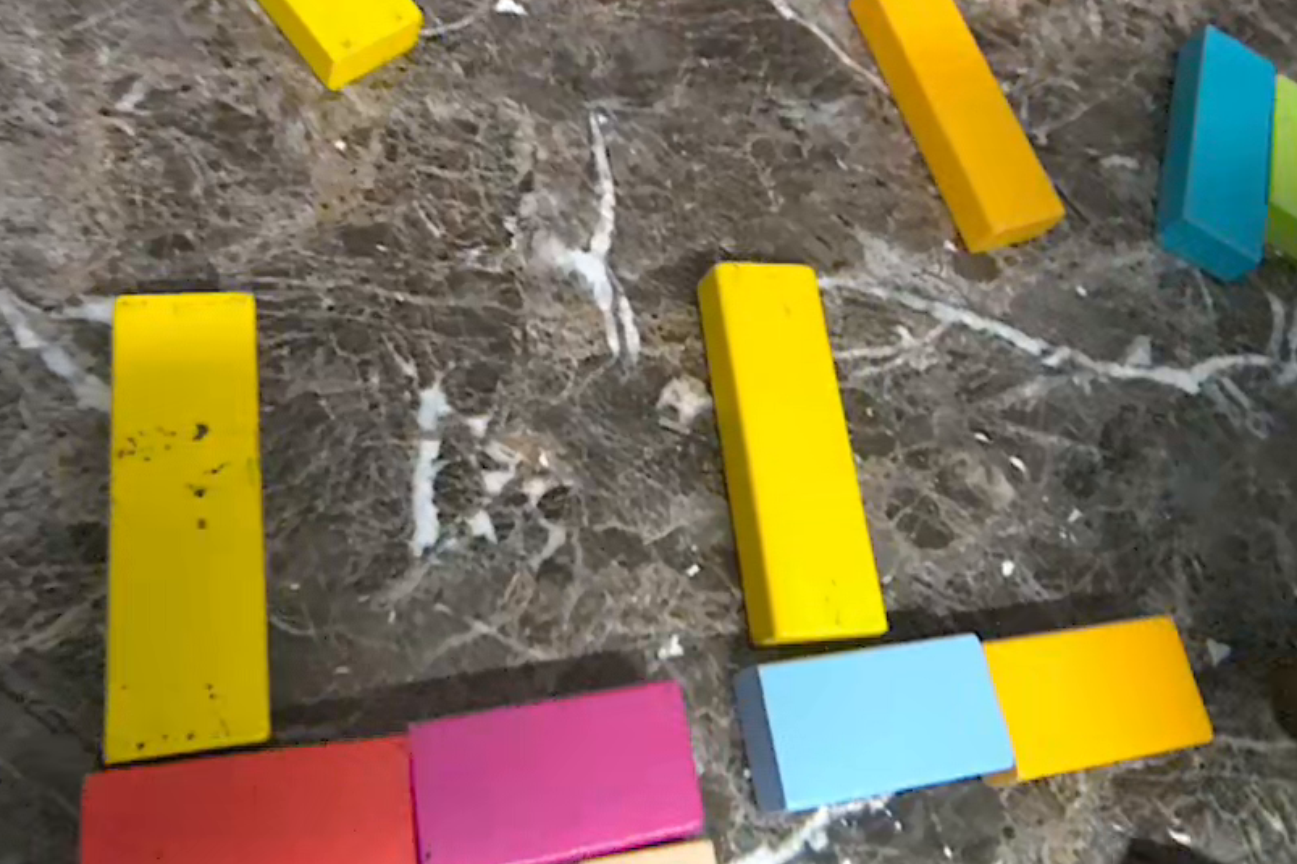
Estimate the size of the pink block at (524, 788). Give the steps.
Actual span ≈ 5.9 cm
Edges: (416, 808), (694, 758)
Span in the image = √((694 - 416)² + (808 - 758)²) = 282 px
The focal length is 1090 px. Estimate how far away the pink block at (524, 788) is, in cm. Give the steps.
Distance = focal length · actual span / span in the image = 1090 · 5.9 / 282 = 22.8 cm
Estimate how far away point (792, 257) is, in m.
0.314
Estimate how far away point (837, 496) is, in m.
0.267
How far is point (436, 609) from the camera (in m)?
0.243
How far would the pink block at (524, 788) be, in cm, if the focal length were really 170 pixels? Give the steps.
Distance = focal length · actual span / span in the image = 170 · 5.9 / 282 = 3.6 cm
